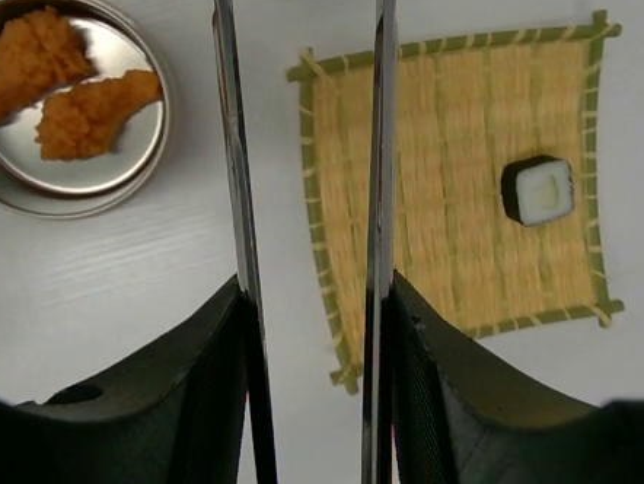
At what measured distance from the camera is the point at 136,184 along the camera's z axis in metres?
0.306

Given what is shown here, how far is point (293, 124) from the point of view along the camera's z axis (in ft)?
1.166

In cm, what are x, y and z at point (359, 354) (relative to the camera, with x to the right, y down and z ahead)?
(2.5, 7.5, 38.7)

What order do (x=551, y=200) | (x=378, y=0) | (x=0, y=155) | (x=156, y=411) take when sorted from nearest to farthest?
(x=156, y=411) → (x=0, y=155) → (x=378, y=0) → (x=551, y=200)

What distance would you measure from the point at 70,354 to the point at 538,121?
0.343 metres

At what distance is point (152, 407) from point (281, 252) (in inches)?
12.10

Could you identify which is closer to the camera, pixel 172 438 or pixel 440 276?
pixel 172 438

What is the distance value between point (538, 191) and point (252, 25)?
8.34 inches

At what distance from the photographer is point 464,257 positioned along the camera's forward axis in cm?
40.1

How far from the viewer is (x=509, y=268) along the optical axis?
0.410 meters

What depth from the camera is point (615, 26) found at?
1.166 ft

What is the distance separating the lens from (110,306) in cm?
36.0

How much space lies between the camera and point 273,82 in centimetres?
34.6

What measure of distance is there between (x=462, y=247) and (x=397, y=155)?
0.273 feet

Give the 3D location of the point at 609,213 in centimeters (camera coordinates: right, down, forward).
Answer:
(21.7, -2.1, 42.4)

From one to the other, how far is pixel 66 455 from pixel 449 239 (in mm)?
366

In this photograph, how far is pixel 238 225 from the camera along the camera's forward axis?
0.361 m

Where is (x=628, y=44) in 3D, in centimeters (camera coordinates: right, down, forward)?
(21.8, -14.0, 39.2)

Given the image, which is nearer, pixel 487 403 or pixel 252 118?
pixel 487 403

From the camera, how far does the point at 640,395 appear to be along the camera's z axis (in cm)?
47.8

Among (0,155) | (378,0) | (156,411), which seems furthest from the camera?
(378,0)

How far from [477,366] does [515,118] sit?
0.326 m

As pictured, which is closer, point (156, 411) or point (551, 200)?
point (156, 411)
